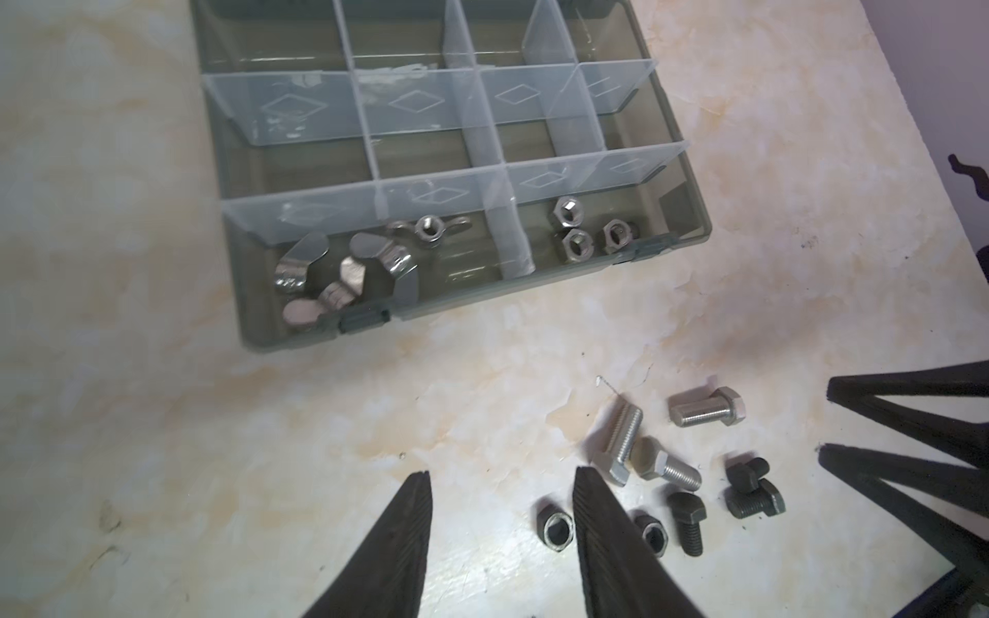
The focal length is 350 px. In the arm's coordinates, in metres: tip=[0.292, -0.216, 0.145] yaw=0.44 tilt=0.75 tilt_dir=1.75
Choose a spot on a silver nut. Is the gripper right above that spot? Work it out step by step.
Silver nut: at (616, 230)
Where the gripper would land: (445, 435)
Gap right in the image ≈ 0.131 m
Gap up in the image ≈ 0.142 m
Image right, in the arm's axes = (cos(yaw), sin(yaw)) = (cos(0.44), sin(0.44)) = (0.905, 0.426)
Image up, in the arm's axes = (-sin(yaw), cos(yaw)) = (-0.426, 0.905)
Move = gap right * image right + gap up * image up = 0.131 * (0.905, 0.426) + 0.142 * (-0.426, 0.905) = (0.058, 0.184) m
Target = tip + move = (0.292, -0.216) + (0.058, 0.184) = (0.350, -0.032) m
Distance to move = sqrt(0.058^2 + 0.184^2) = 0.193 m
Lined up (within 0.02 m)? 0.193 >= 0.02, so no
